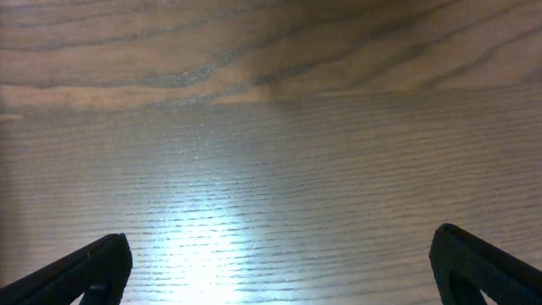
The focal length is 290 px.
The camera sees the spot at pixel (135,66) at a depth of 199mm.
The estimated distance from the spot at pixel (135,66) to the spot at pixel (297,146) is 125mm.
Along the camera's viewing axis, the spot at pixel (297,146) is 202mm out.
The actual distance between the spot at pixel (471,203) and the spot at pixel (196,229) is close to 197mm.
